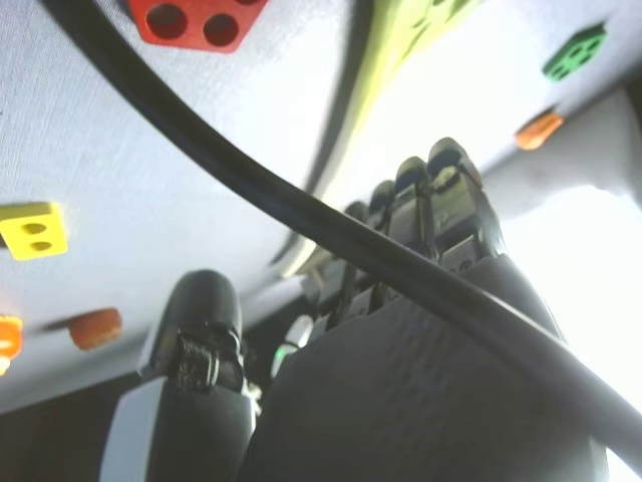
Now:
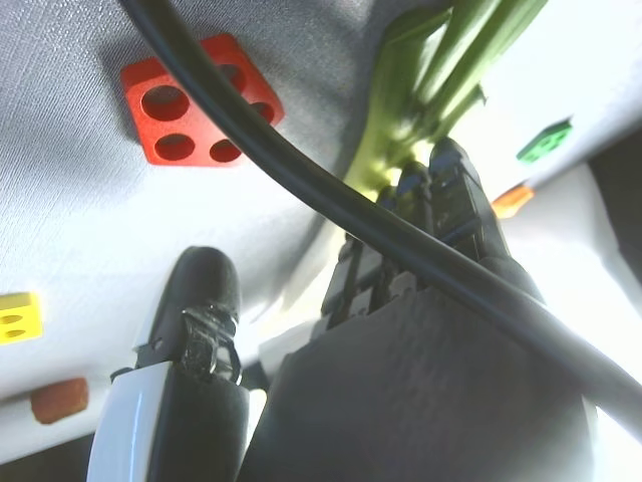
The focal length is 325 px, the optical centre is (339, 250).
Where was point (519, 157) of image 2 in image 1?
[544, 70]
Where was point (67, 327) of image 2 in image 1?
[92, 248]
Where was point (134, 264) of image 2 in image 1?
[147, 178]
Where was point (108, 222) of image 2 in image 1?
[114, 122]
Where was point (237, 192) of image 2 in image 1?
[239, 93]
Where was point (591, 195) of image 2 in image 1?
[627, 123]
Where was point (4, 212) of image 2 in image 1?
[12, 101]
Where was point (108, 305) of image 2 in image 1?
[128, 226]
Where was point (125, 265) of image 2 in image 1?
[138, 178]
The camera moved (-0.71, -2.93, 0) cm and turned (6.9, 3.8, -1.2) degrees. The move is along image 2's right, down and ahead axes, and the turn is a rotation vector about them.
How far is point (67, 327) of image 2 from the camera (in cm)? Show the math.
Match in image 1: (92, 248)
Lens distortion: small
With the camera's turn undone = (92, 248) rotated by (-6.9, -3.8, 1.2) degrees = (54, 283)
Shift in y = 283 - 327 = -44 px
Pixels from centre = 283 - 250 = 33 px
Depth = (focal length * move down - pixels from centre * move ahead) / shift = (325 * (-2.93) - 33 * 0) / (-44) = (-952.25 - 0) / (-44) = -952.25 / (-44) = 21.6 cm
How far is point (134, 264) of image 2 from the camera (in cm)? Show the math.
Match in image 1: (147, 178)
Lens distortion: small
With the camera's turn undone = (147, 178) rotated by (-6.9, -3.8, 1.2) degrees = (122, 212)
Shift in y = 212 - 264 = -52 px
Pixels from centre = 212 - 250 = -38 px
Depth = (focal length * move down - pixels from centre * move ahead) / shift = (325 * (-2.93) - (-38) * 0) / (-52) = (-952.25 - 0) / (-52) = -952.25 / (-52) = 18.3 cm
